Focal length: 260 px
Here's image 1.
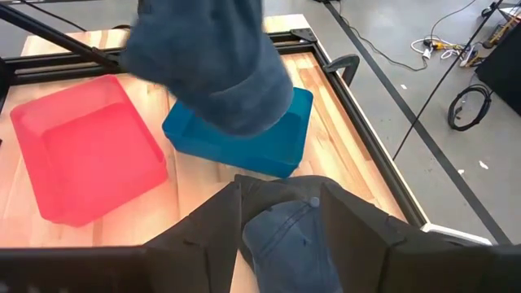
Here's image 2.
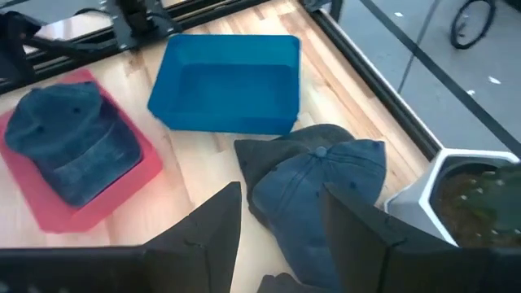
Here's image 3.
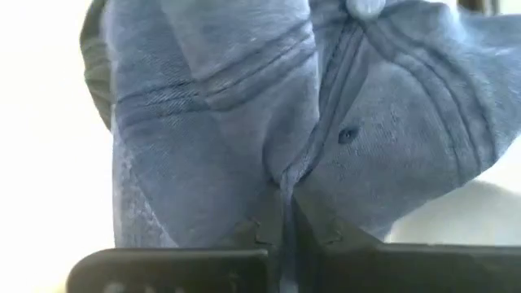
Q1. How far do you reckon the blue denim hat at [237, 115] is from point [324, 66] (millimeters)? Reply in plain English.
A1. They're about 45 millimeters apart.

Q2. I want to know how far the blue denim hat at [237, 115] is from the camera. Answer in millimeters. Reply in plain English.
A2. Somewhere near 104 millimeters.

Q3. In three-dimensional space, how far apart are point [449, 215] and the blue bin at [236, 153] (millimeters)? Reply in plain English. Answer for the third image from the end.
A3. Estimated: 1492 millimeters.

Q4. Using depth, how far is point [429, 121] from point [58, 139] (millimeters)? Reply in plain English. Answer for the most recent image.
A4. Around 186 millimeters.

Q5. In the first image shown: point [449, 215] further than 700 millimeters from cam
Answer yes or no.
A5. yes

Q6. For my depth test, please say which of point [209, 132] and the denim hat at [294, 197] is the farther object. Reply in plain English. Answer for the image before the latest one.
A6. Point [209, 132] is deeper.

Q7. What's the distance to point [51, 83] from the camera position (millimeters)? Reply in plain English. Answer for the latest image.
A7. Approximately 147 millimeters.

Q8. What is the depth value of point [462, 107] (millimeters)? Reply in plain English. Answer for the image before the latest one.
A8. The depth is 1484 millimeters.

